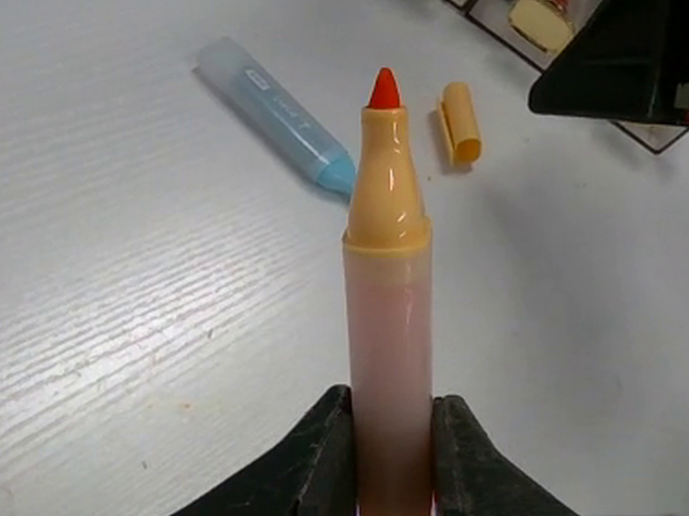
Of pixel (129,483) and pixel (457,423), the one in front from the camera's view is pixel (457,423).
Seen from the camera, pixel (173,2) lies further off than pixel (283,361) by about 7.0 cm.
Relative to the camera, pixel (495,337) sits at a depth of 34.2 cm.
